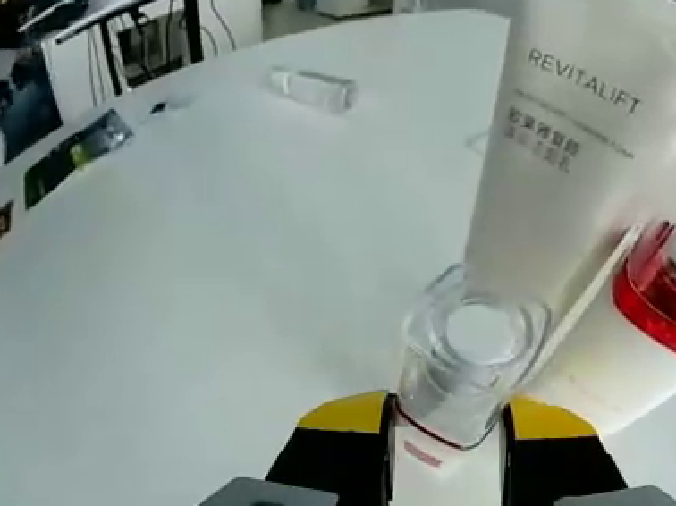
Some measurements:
Query: The spot at [319, 15] is how far from the camera in cm? Roughly is fine.
Result: Approximately 324 cm
Query: Check whether the distance from the camera to the spot at [517, 61] is below 12 cm. Answer yes or no.
Result: Yes
Query: What distance separates the spot at [573, 70] from the camera in cm? Roughly is fine.
Result: Approximately 7 cm
Query: What distance is the spot at [585, 0] from the camera at in cm? Roughly is fine.
Result: Approximately 6 cm
Query: From where this photo was taken, how far away is the spot at [326, 138] in cm? Roughly is fine.
Result: Approximately 34 cm
